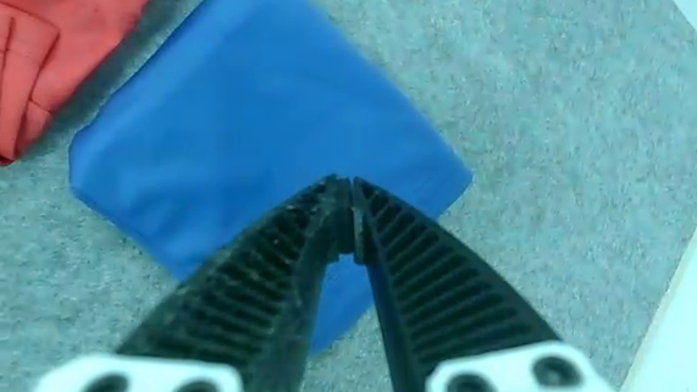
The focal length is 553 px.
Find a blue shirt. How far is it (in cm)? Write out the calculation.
Location: (258, 128)
Edges: (164, 264), (367, 62)
Size in the image = sqrt((367 - 164)^2 + (264 - 62)^2) = 286 px
Physical size ≈ 14.0 cm
Depth = focal length * physical size / size in the image = 553 * 14.0 / 286 = 27.1 cm
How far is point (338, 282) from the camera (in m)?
0.301
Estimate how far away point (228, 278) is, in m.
0.097
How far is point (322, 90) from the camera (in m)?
0.285
